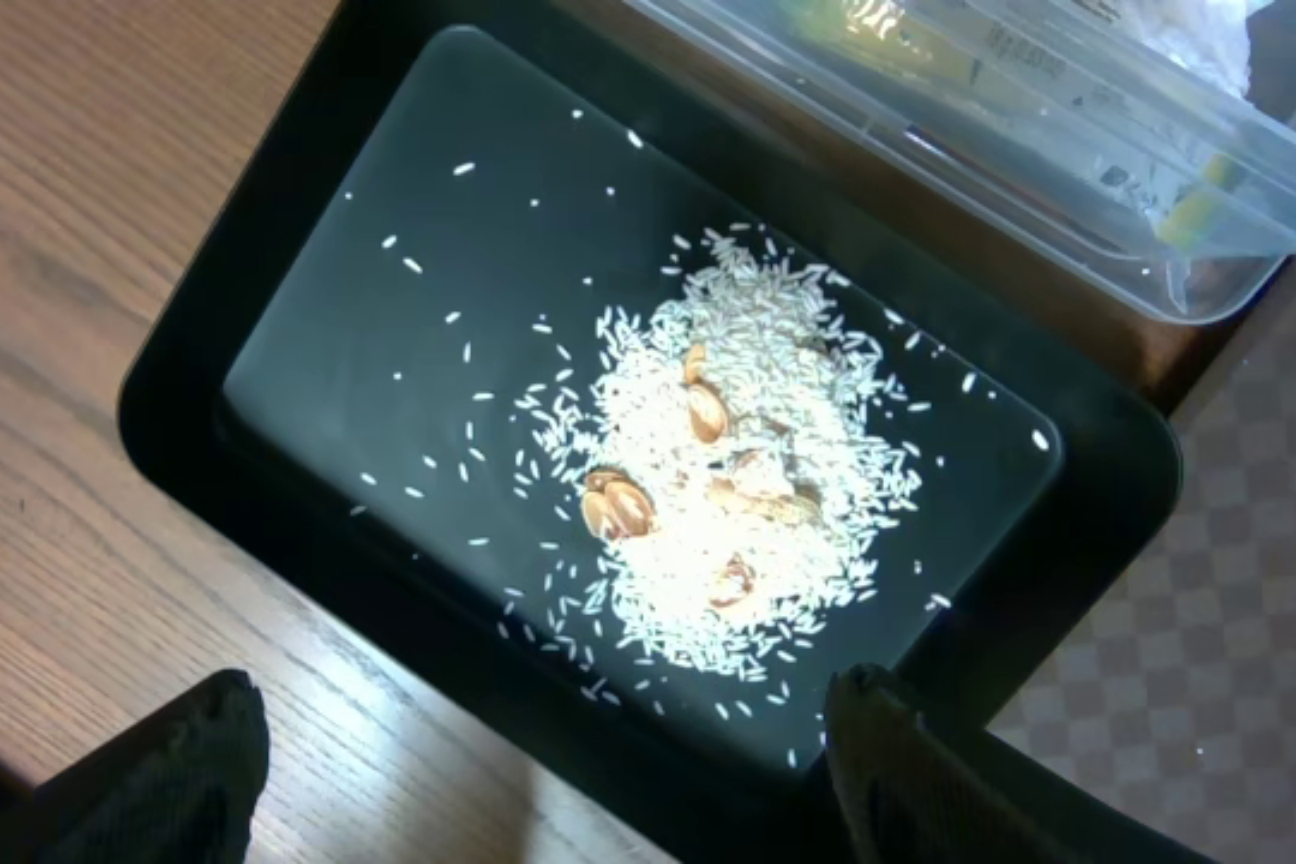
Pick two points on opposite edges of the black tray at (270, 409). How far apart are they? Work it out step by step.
Actual size ~ 27.2 cm
Opposite edges: (247, 169), (1007, 695)
Size in the image = sqrt((1007 - 247)**2 + (695 - 169)**2) = 924 px
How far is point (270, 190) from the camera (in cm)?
24.2
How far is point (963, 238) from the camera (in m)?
0.246
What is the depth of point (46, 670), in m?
0.309
